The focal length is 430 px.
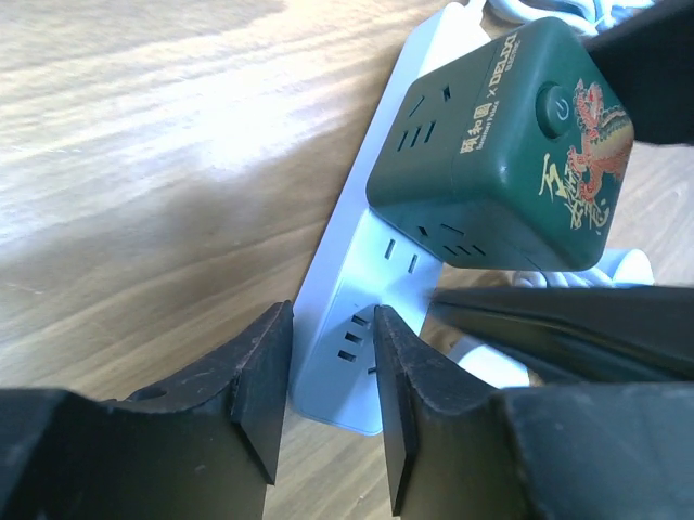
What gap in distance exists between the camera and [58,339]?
0.398 ft

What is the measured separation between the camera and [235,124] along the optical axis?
0.154 meters

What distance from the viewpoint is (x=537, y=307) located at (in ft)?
0.326

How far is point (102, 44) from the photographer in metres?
0.130

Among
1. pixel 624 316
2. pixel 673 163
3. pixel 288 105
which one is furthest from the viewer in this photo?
pixel 673 163

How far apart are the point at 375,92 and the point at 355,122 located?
20 millimetres

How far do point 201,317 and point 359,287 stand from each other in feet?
0.182

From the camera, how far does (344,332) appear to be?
148 mm

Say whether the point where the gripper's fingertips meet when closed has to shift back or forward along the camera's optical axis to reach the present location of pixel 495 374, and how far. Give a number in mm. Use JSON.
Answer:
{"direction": "forward", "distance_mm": 28}

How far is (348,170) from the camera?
7.17 inches

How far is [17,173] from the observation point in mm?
117

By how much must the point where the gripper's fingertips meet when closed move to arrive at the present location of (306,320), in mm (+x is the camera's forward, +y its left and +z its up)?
(1, 10, -3)

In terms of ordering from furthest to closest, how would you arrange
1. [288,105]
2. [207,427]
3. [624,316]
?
[288,105] > [624,316] > [207,427]

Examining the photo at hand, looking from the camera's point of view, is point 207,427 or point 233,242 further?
point 233,242

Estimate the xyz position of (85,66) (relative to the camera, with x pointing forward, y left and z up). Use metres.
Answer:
(0.128, 0.081, 0.061)

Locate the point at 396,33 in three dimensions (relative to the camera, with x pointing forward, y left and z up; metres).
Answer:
(0.201, -0.022, 0.111)

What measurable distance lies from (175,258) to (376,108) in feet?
0.365

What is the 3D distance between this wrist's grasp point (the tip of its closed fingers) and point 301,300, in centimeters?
1.6

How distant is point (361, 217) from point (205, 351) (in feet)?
0.234

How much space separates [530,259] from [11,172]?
152 millimetres

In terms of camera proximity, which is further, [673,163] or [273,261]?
[673,163]

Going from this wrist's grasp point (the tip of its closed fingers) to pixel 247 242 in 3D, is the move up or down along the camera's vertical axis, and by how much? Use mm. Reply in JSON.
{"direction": "up", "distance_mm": 25}

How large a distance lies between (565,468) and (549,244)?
0.098 m

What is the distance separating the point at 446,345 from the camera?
0.214 meters

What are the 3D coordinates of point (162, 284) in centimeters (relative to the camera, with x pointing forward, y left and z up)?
(13.8, 6.1, -0.6)

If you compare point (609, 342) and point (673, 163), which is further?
point (673, 163)

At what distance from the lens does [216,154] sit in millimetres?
150
